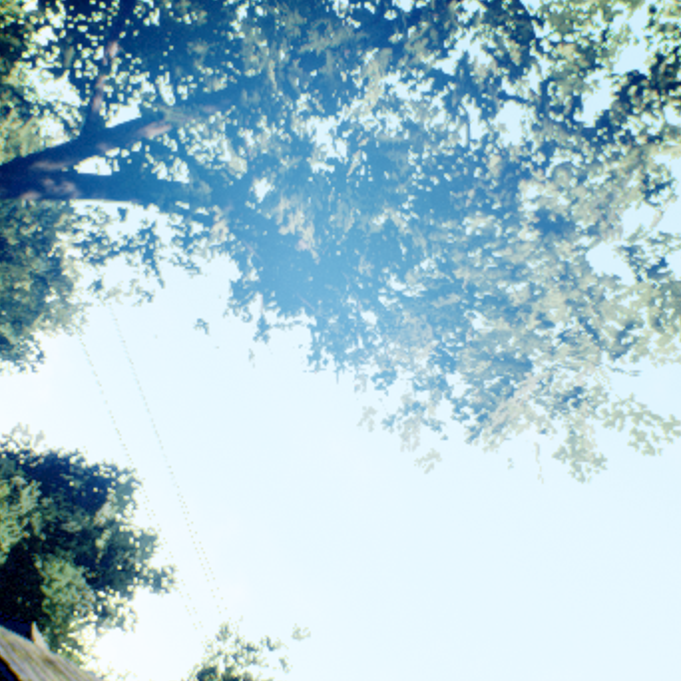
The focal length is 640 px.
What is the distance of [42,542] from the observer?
69.8 m

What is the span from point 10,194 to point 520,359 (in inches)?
290

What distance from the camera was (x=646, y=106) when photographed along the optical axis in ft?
31.5

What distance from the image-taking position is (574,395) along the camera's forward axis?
14.9 metres

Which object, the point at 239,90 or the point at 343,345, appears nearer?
the point at 239,90

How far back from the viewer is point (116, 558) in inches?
3055

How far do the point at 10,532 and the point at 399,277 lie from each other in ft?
225

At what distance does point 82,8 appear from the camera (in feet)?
24.2

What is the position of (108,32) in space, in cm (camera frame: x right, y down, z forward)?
(-334, -441, 948)

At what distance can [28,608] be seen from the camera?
2838 inches

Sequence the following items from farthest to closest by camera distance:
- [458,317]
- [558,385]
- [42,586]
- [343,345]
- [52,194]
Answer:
[42,586] > [558,385] > [343,345] > [458,317] > [52,194]

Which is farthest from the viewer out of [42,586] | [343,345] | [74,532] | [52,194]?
[74,532]

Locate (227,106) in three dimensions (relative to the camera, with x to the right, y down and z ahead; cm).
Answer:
(-163, -339, 951)

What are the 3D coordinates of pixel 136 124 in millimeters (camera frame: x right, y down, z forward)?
(-2808, -2953, 8995)

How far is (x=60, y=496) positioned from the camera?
235 feet

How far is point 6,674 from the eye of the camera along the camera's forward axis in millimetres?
8177

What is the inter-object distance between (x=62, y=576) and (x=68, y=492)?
15.2m

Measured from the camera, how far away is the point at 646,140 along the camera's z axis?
1009 cm

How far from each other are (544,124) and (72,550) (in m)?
77.5

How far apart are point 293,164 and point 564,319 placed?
167 inches

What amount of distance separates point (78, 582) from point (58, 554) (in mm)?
4356

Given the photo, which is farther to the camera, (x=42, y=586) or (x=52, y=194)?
(x=42, y=586)
